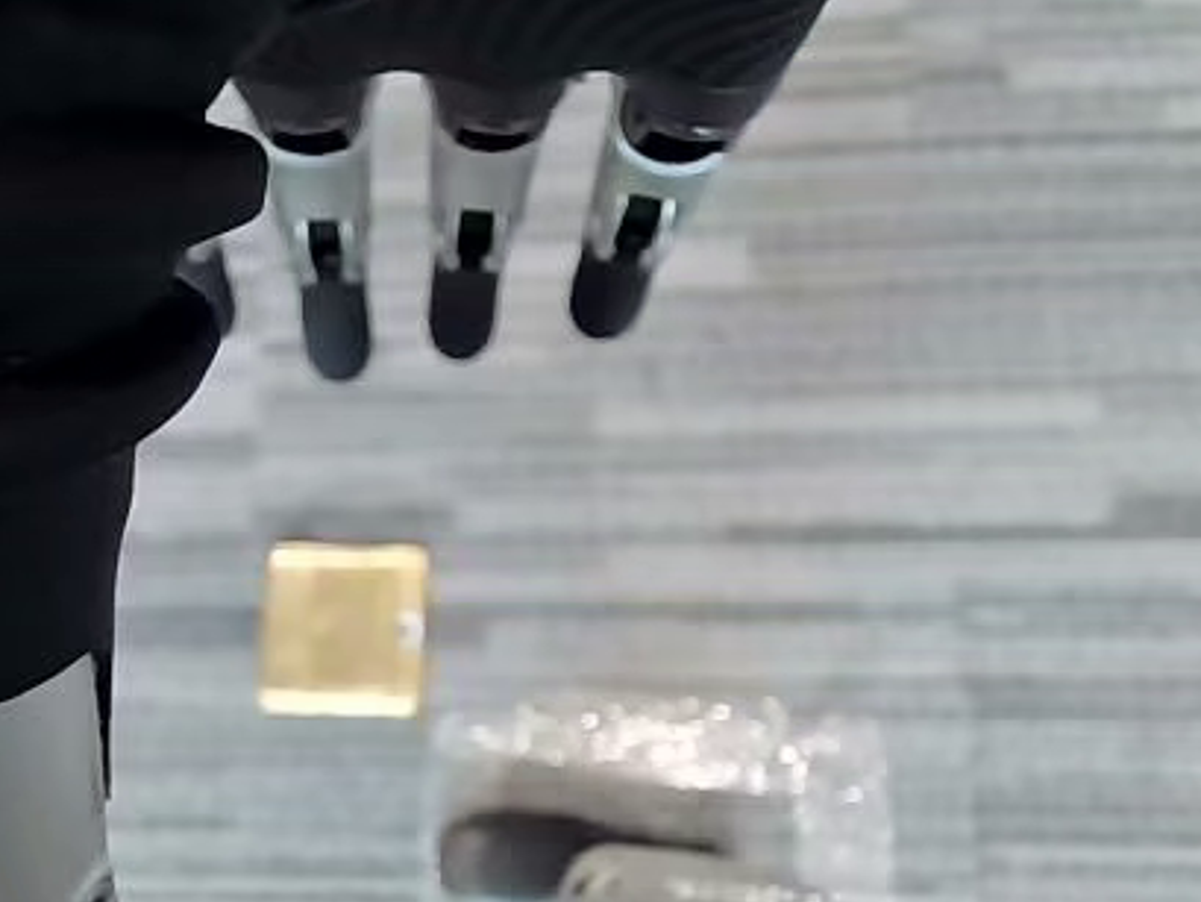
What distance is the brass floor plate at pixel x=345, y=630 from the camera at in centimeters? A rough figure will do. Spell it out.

sixty-two centimetres

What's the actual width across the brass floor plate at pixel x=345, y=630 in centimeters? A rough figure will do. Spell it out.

twelve centimetres

